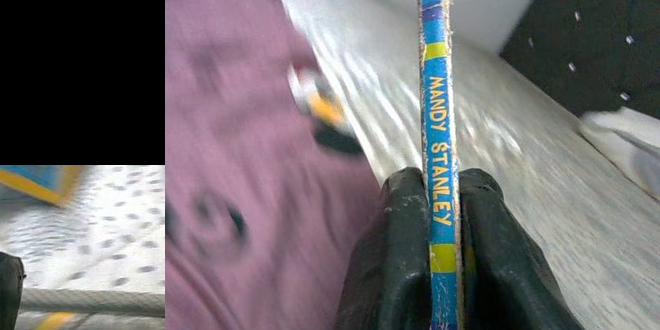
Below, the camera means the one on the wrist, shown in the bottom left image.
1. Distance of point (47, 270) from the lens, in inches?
About 8.1 in.
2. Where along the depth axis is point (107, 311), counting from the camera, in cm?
About 17.8 cm.
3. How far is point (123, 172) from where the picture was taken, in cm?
About 27.3 cm.
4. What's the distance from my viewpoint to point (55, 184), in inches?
About 10.1 in.
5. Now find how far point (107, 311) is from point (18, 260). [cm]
About 8.9 cm.
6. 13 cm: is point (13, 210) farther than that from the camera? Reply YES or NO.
YES.
